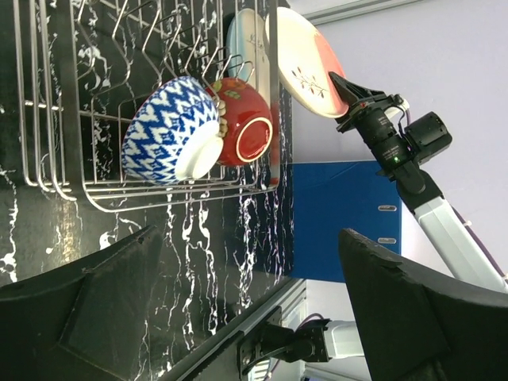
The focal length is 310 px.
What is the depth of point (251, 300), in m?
0.62
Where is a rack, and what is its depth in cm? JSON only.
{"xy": [92, 63], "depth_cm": 30.6}
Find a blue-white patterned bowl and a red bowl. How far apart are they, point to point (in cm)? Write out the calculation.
Blue-white patterned bowl: at (171, 146), depth ≈ 26.9 cm
Red bowl: at (246, 115), depth ≈ 36.0 cm
Difference across the image ≈ 8.0 cm
Depth difference = 36.0 − 26.9 = 9.1 cm
Straight-line distance = √(difference across the image² + depth difference²) = √(8.0² + 9.1²) = 12.1 cm
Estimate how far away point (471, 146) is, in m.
0.72
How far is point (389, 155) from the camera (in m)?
0.54
